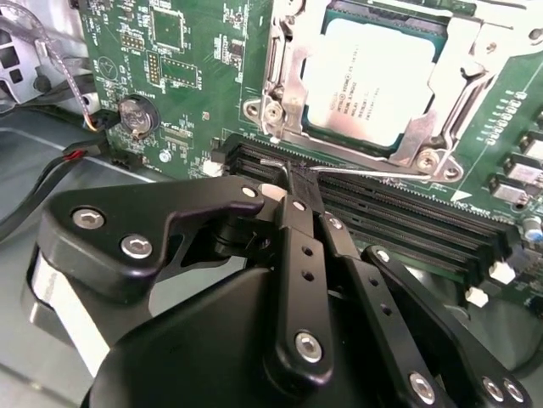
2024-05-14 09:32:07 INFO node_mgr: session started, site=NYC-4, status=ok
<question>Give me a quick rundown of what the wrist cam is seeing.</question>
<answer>A black gripper with linked fingers is reaching over a green motherboard. Its tips are near a row of black memory slots, just below a processor seated in a metal-framed socket. There are some cables and a round coin-type battery over on the left.</answer>
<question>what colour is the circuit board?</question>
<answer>Green</answer>
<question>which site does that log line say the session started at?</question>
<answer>The log line gives the site as NYC-4.</answer>
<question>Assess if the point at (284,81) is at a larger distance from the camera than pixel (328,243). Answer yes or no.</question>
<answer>Yes.</answer>
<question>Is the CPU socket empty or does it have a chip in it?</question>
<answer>It has a chip in it</answer>
